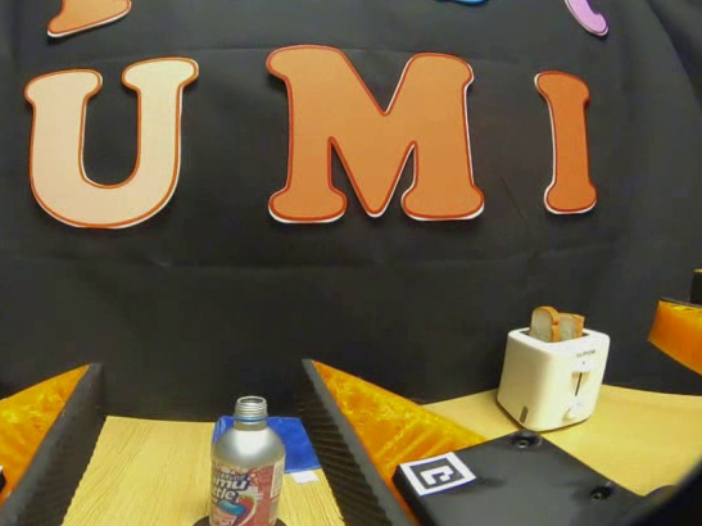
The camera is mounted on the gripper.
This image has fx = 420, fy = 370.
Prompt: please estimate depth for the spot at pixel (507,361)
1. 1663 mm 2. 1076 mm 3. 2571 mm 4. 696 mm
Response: 4

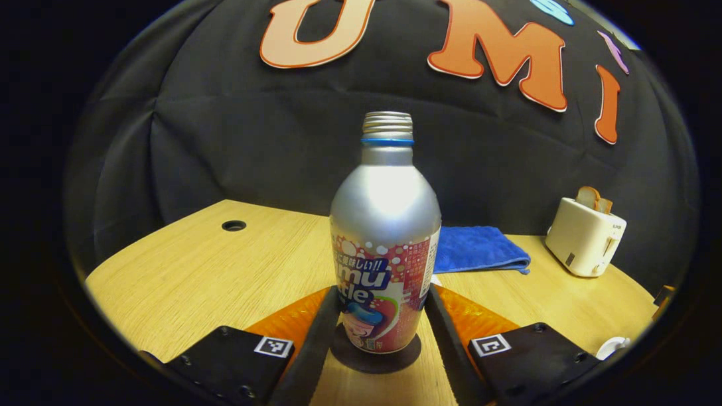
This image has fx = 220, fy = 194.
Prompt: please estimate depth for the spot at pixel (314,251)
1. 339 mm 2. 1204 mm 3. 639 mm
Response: 1

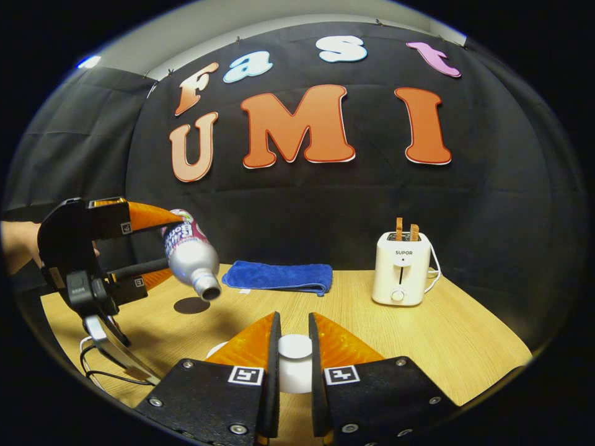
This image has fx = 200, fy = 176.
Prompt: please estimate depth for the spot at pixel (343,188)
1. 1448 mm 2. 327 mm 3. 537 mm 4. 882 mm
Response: 3

